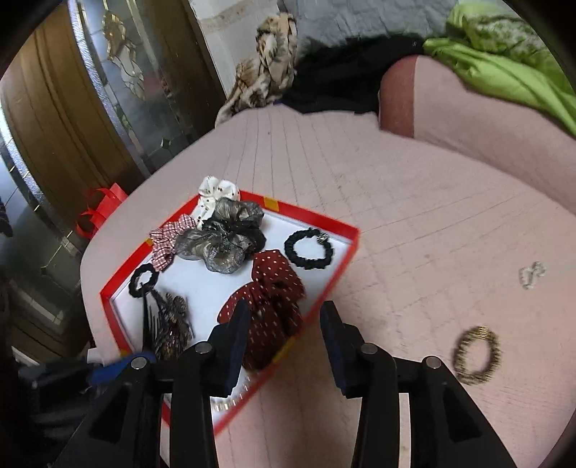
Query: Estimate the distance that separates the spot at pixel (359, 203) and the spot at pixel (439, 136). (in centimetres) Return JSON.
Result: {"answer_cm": 32.4}
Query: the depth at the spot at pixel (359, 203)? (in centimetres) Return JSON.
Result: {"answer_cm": 28.8}
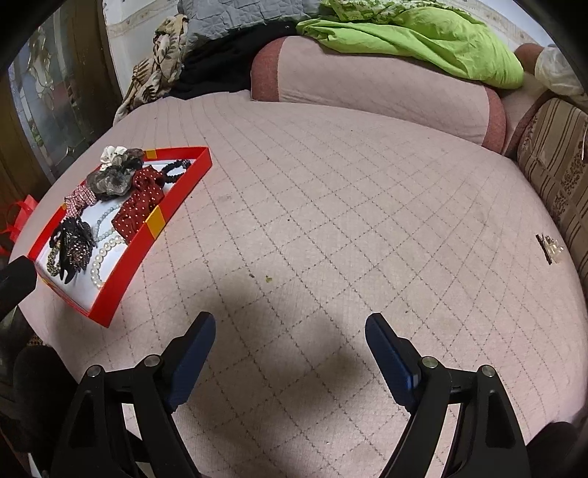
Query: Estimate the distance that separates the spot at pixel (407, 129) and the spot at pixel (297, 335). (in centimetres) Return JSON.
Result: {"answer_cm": 49.1}
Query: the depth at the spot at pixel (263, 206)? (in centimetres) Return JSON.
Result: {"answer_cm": 25.0}
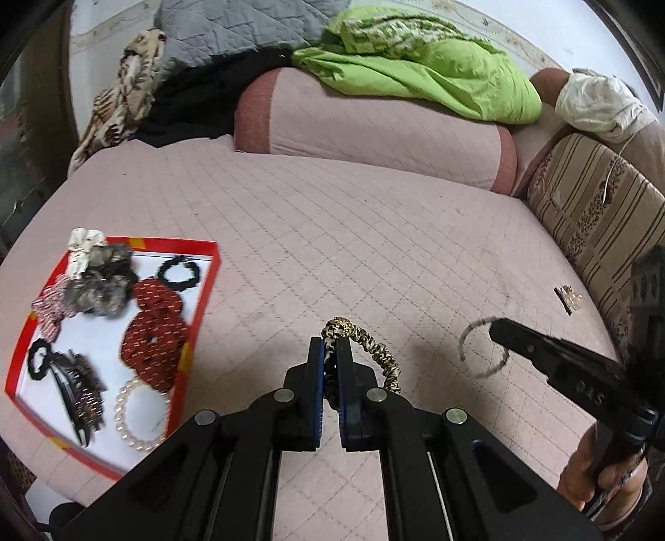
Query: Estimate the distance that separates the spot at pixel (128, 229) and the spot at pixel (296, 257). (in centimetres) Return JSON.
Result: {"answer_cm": 28.4}
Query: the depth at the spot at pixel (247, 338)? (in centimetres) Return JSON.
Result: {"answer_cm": 23.5}
